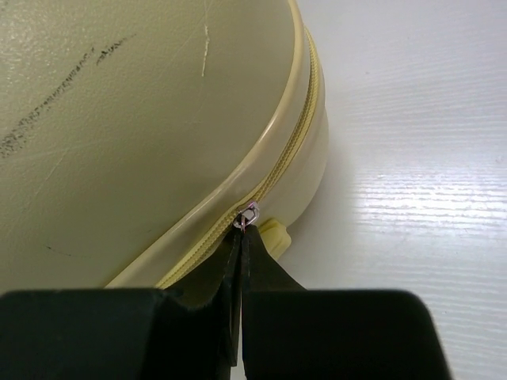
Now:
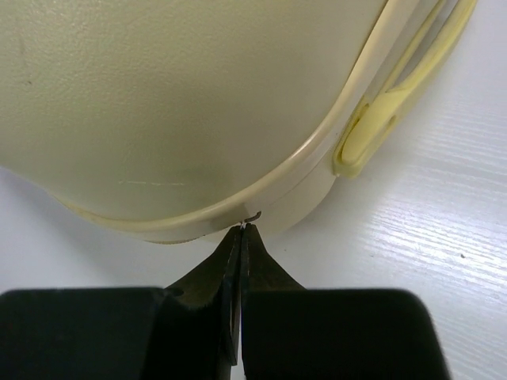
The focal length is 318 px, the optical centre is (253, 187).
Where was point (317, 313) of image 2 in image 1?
on the gripper
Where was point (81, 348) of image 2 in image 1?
on the gripper
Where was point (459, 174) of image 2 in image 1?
hidden
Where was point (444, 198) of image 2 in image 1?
hidden
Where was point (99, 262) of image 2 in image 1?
out of view
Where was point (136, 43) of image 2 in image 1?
out of view
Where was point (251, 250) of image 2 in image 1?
on the gripper
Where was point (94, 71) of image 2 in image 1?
out of view
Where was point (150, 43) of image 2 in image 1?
out of view
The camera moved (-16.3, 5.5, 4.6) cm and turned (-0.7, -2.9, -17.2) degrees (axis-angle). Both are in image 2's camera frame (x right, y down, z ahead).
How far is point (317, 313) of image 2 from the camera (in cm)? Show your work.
In image 1: it moves with the camera, so can't triangulate
Depth ≈ 3.3 cm
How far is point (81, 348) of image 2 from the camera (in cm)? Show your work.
In image 1: it moves with the camera, so can't triangulate
Depth ≈ 3.1 cm
